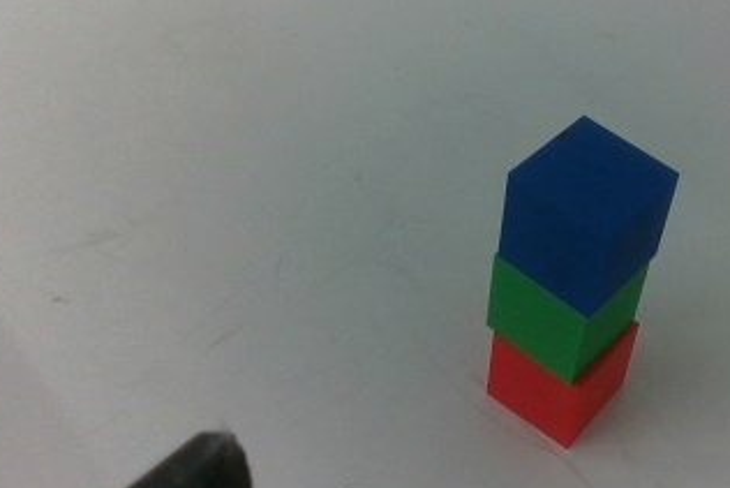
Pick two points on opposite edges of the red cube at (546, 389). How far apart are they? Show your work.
Actual size ≈ 6.4 cm
Opposite edges: (491, 394), (622, 383)
Size in pixels = √((622 − 491)² + (394 − 383)²) = 131 px
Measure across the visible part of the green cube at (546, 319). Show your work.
Actual size ≈ 6.3 cm
Opposite edges: (488, 316), (626, 325)
Size in pixels = √((626 − 488)² + (325 − 316)²) = 138 px
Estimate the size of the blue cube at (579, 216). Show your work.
Actual size ≈ 6.8 cm
Opposite edges: (537, 280), (628, 144)
Size in pixels = √((628 − 537)² + (280 − 144)²) = 164 px
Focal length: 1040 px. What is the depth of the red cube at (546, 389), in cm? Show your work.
Depth = focal length × actual size ÷ size in pixels = 1040 × 6.4 ÷ 131 = 50.8 cm
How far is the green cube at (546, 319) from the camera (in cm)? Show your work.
Depth = focal length × actual size ÷ size in pixels = 1040 × 6.3 ÷ 138 = 47.5 cm
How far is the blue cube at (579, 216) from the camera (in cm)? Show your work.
Depth = focal length × actual size ÷ size in pixels = 1040 × 6.8 ÷ 164 = 43.1 cm
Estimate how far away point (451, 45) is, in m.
0.70
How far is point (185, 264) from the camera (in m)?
0.55
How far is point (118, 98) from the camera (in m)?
0.63
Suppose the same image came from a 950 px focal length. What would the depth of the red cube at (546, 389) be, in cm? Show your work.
Depth = focal length × actual size ÷ size in pixels = 950 × 6.4 ÷ 131 = 46.4 cm
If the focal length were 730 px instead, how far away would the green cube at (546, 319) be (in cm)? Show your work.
Depth = focal length × actual size ÷ size in pixels = 730 × 6.3 ÷ 138 = 33.3 cm
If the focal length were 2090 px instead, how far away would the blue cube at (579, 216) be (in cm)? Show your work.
Depth = focal length × actual size ÷ size in pixels = 2090 × 6.8 ÷ 164 = 86.7 cm
